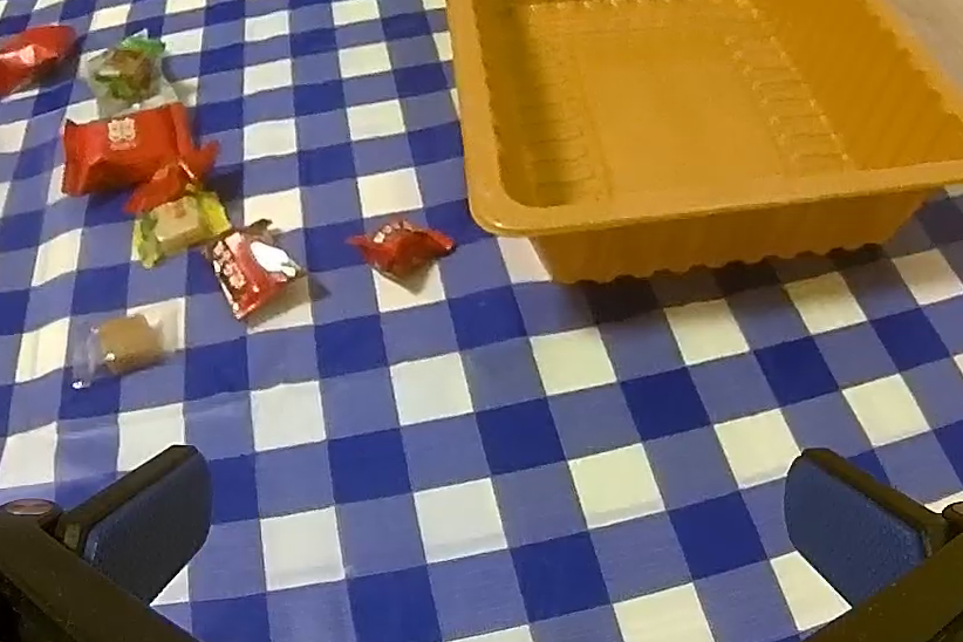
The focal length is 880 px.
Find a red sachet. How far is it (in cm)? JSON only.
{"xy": [257, 266], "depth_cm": 35.4}
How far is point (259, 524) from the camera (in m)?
0.287
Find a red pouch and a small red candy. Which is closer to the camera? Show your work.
Red pouch: at (116, 152), depth ≈ 39.8 cm
Small red candy: at (400, 245), depth ≈ 35.6 cm
Comparison: 35.6 < 39.8
Answer: small red candy
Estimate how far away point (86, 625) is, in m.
0.065
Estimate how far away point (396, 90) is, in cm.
45.6
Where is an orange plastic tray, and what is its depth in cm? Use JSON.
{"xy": [489, 159], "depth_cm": 31.6}
